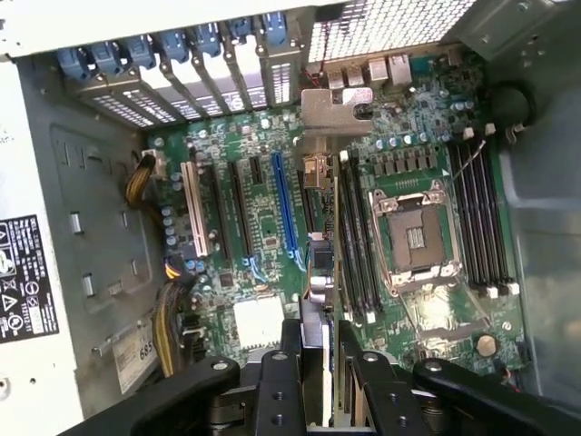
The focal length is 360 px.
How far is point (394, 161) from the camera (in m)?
0.330
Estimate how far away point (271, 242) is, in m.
0.333
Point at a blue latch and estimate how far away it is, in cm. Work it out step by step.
Pixel: (73, 63)
Edges: (62, 67), (86, 60)
Apparent size = √((86 - 62)² + (67 - 60)²) = 25 px
Actual size ≈ 1.4 cm
Distance = focal length · actual size / apparent size = 360 · 1.4 / 25 = 20.2 cm
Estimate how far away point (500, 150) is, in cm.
33.1
